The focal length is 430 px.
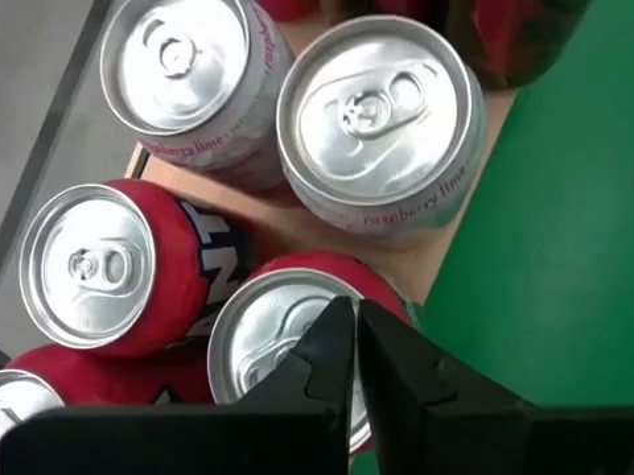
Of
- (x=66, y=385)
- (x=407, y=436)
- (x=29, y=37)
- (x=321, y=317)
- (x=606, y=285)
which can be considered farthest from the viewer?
(x=29, y=37)

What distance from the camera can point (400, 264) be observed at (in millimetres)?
228

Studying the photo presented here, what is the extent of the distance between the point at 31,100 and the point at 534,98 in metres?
1.687

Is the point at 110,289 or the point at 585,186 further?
the point at 585,186

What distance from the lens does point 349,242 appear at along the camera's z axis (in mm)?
236

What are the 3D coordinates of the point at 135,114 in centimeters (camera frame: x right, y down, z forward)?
(-5.8, -4.0, 13.7)

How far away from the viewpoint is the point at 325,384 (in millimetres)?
62

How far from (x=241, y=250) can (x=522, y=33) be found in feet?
0.460

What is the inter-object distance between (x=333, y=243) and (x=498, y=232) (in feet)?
0.339

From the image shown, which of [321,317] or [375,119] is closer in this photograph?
[321,317]

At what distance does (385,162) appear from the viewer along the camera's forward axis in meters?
0.115

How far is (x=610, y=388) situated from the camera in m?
0.237

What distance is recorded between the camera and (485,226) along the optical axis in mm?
262

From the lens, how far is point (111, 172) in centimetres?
135.6

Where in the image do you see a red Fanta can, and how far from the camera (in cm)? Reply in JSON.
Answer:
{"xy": [272, 329], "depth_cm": 12.0}

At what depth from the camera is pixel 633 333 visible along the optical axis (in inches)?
9.31

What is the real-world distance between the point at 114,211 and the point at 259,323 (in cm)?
6.0

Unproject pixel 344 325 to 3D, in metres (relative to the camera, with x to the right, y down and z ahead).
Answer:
(0.005, 0.018, 0.087)
